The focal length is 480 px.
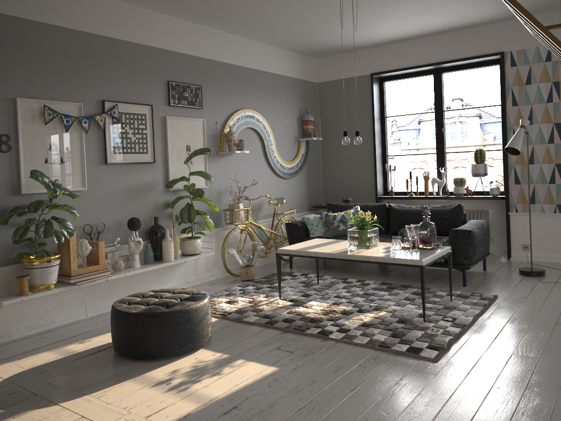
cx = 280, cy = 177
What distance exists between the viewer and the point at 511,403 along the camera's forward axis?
8.31 ft

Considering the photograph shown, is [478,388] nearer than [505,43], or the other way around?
[478,388]

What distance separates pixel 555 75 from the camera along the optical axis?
580 centimetres

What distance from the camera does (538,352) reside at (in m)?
3.19

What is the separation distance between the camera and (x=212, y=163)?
5800mm

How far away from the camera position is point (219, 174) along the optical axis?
19.3ft

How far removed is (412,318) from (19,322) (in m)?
3.19

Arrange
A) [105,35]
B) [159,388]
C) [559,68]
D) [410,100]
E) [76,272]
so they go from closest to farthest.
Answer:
[159,388]
[76,272]
[105,35]
[559,68]
[410,100]

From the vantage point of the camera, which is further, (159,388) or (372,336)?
(372,336)

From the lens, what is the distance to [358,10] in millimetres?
5389

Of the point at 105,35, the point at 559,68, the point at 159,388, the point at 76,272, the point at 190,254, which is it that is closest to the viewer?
the point at 159,388

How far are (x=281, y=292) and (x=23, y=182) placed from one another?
2.58 metres

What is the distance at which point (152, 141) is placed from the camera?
16.6 feet

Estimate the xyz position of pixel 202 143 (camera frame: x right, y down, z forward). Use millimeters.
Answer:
(-903, -396, 5645)

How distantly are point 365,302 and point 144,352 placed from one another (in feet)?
6.80

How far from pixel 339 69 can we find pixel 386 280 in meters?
3.56

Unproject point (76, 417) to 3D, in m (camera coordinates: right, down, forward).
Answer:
(-1.08, 1.28, 2.58)

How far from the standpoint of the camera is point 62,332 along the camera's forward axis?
13.2 ft

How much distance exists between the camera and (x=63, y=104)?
427 cm

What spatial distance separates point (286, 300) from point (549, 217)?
3.52 meters

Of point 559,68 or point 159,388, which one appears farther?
point 559,68

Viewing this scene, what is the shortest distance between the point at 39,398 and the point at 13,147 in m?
2.05

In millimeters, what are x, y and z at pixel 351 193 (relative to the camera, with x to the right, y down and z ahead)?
(1103, 245, 7477)
